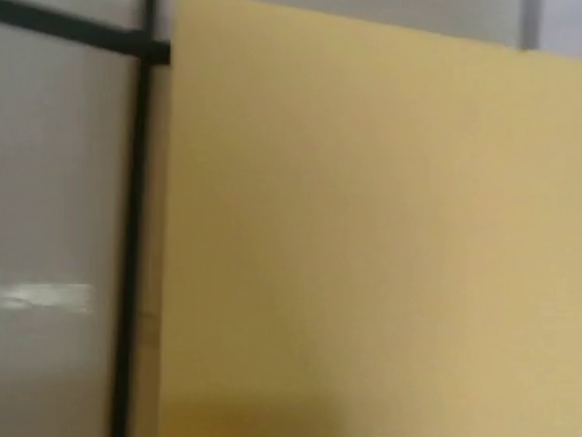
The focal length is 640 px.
Point [87, 307] is at a depth of 9.6 centimeters.
Point [201, 208] is at a depth of 9.8 centimeters.
Point [340, 387] is at a depth of 10.7 centimeters.
Point [233, 426] is at a depth of 10.1 centimeters.
